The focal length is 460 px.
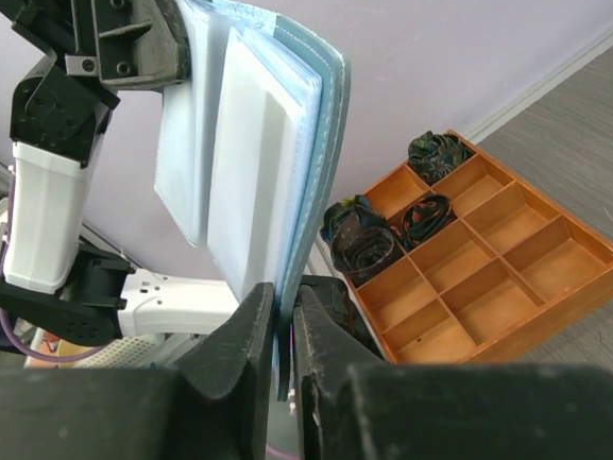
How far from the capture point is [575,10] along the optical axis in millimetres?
763

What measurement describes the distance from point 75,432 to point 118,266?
50.1 cm

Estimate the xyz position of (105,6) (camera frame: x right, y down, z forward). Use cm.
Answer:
(-9.2, -10.2, 20.8)

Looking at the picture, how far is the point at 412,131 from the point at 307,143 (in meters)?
0.73

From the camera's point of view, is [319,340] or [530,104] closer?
[319,340]

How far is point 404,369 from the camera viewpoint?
35 millimetres

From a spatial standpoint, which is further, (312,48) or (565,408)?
(312,48)

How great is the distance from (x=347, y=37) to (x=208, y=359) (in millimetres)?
685

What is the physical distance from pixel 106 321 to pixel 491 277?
0.43 meters

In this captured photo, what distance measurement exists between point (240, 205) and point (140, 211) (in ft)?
2.11

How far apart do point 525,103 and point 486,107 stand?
8.5 centimetres

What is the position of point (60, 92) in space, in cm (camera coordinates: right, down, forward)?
(-17.0, -9.4, 31.0)

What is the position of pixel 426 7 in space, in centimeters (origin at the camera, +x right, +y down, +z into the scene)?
(17.9, -33.2, 69.7)

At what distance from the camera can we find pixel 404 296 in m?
0.62

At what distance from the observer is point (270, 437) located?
0.61 meters

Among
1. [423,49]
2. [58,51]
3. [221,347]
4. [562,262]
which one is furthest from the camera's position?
[423,49]

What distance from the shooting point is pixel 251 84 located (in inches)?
5.21

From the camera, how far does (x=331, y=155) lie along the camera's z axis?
0.387ft

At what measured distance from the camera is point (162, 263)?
806mm

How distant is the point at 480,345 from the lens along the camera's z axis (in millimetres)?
477

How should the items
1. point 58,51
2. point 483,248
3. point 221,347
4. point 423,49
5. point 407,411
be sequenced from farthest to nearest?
point 423,49 > point 483,248 > point 58,51 > point 221,347 > point 407,411

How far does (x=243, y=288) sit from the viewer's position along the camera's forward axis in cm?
16.0

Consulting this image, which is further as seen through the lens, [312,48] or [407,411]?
[312,48]
